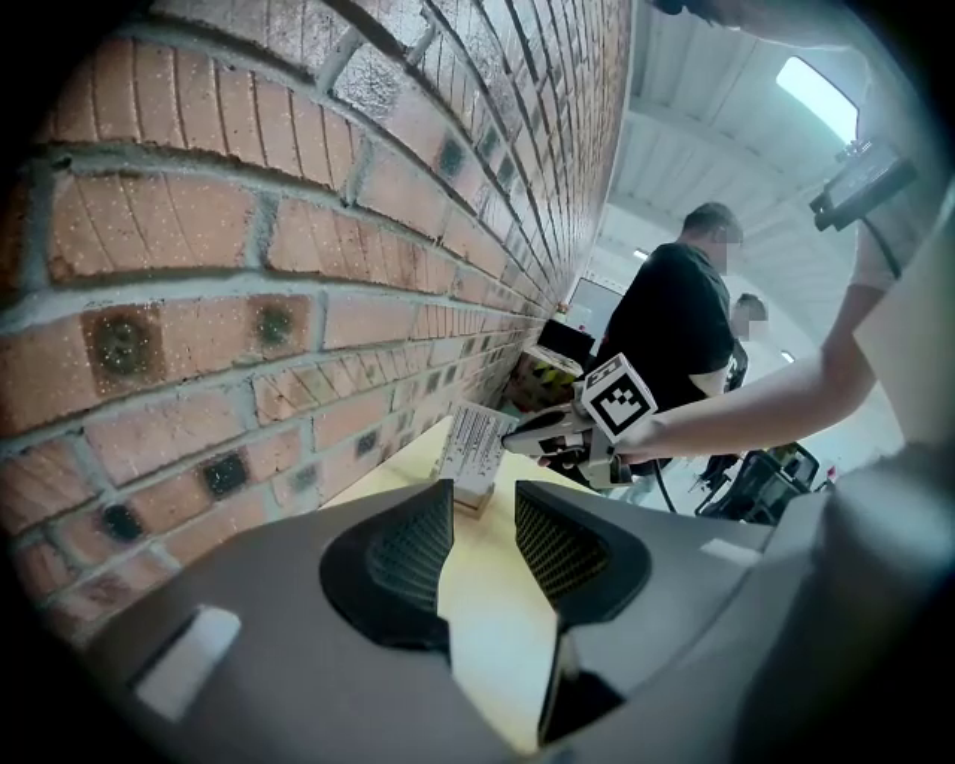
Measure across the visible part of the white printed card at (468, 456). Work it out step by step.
Physical size ~ 8.7 cm
Endpoints: (443, 448), (498, 467)
Size in pixels = sqrt((498 - 443)**2 + (467 - 448)**2) = 58 px
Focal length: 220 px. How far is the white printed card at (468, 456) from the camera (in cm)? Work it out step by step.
Distance from the camera = focal length * physical size / size in pixels = 220 * 8.7 / 58 = 33.0 cm
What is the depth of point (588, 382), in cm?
25.6
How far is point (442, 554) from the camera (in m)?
0.085
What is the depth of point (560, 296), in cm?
182.7
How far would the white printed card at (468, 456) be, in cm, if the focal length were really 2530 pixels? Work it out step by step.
Distance from the camera = focal length * physical size / size in pixels = 2530 * 8.7 / 58 = 379.5 cm
